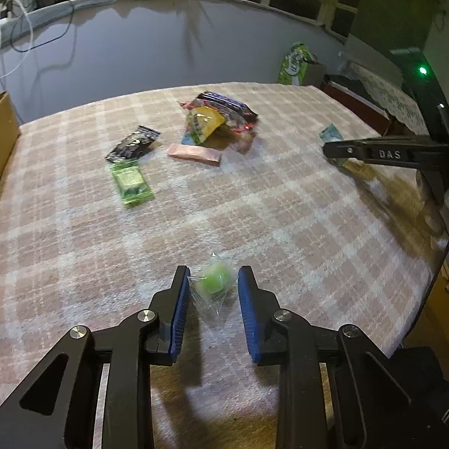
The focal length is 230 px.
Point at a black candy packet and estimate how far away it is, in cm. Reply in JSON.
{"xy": [135, 144], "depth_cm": 19.2}
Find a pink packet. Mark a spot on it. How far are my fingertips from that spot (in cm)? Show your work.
Where the fingertips would meet: at (214, 272), depth: about 13.1 cm
Pink packet: at (192, 152), depth: about 20.1 cm
Forward = object depth - fingertip depth = 20.1 - 13.1 = 7.0 cm
Right of the fingertips: about -1.9 cm
Down from the fingertips: about -9.0 cm
Total distance = sqrt(forward^2 + right^2 + down^2) = sqrt(7.0^2 + (-1.9)^2 + (-9.0)^2) = 11.6 cm
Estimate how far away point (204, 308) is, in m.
0.120
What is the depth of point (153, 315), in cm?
7.4
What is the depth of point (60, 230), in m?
0.137
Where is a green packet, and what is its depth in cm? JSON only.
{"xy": [135, 191], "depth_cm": 16.6}
